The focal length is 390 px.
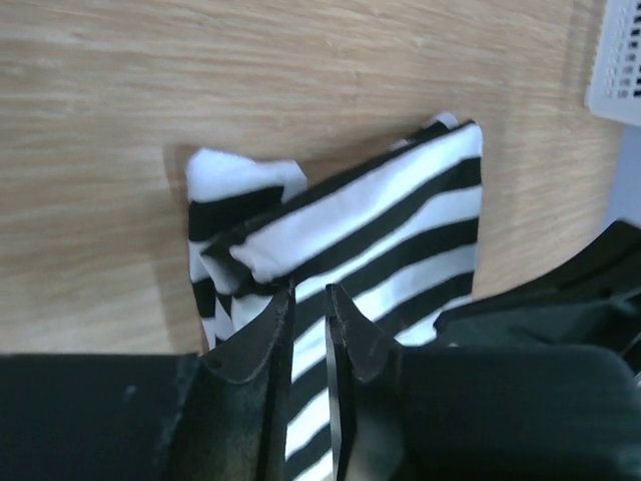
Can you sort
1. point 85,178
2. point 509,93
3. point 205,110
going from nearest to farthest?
point 85,178 → point 205,110 → point 509,93

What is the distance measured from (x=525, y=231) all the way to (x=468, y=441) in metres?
0.407

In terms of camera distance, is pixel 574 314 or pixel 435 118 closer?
pixel 574 314

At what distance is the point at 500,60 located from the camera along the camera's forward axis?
0.292 metres

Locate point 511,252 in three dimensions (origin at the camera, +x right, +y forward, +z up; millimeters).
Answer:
(184, 379, -9)

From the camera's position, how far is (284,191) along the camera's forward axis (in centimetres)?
18.0

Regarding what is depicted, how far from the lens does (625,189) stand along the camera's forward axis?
0.529 meters

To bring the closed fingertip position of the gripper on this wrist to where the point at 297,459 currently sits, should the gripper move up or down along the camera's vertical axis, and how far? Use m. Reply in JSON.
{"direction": "down", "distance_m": 0.095}

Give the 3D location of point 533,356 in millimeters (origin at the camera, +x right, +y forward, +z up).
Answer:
(19, 34, -10)

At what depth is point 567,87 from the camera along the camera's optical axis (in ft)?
1.225

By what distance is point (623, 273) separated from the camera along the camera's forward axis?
0.195m

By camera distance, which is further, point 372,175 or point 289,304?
point 372,175

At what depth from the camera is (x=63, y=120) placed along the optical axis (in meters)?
0.134

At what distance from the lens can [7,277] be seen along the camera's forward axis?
134 millimetres

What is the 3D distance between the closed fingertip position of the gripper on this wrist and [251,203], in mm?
49

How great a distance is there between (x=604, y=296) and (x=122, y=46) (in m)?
0.239

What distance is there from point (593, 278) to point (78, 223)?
24.0 centimetres

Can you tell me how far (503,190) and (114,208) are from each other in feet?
1.008

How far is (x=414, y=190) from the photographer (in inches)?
8.06

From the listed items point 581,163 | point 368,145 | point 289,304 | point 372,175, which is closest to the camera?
point 289,304

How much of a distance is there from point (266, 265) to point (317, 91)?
99mm

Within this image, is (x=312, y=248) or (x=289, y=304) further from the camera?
(x=312, y=248)

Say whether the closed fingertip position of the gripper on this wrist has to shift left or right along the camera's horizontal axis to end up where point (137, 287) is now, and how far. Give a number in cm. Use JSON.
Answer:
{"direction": "left", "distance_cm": 7.3}

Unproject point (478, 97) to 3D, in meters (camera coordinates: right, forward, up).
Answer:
(0.115, 0.286, 0.106)

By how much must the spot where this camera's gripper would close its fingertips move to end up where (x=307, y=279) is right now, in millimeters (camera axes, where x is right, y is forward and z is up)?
(-2, 16, 3)

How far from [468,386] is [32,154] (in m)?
0.153

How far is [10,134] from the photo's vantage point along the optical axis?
12.6cm
